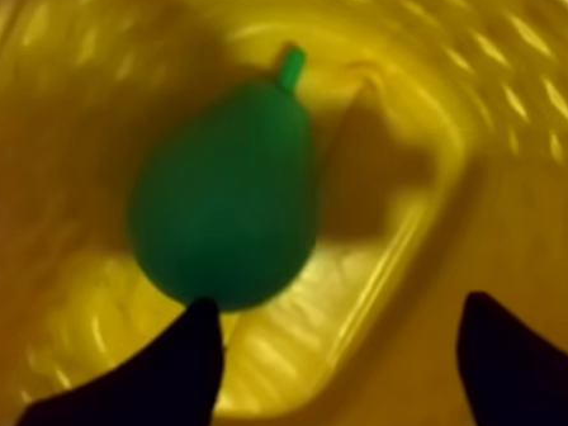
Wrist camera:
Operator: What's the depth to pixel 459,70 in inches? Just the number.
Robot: 6.6
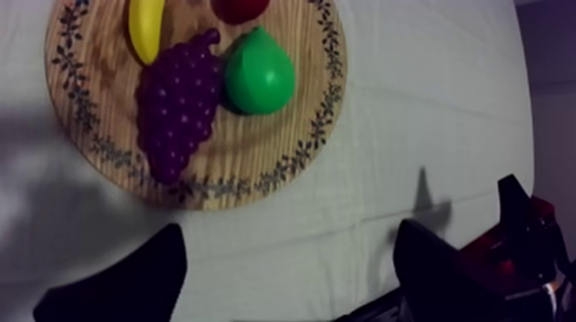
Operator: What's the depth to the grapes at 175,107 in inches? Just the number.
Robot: 9.8
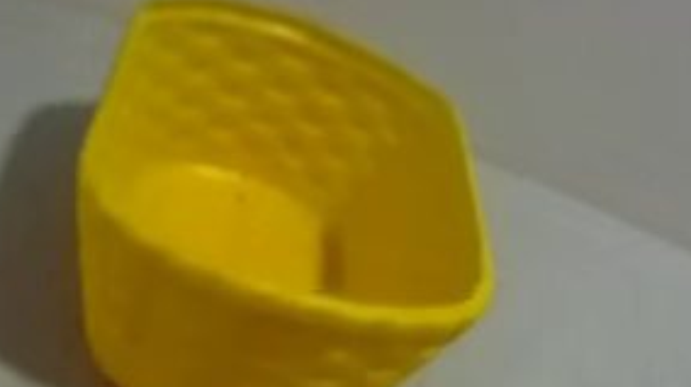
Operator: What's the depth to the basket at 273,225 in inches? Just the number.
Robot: 22.6
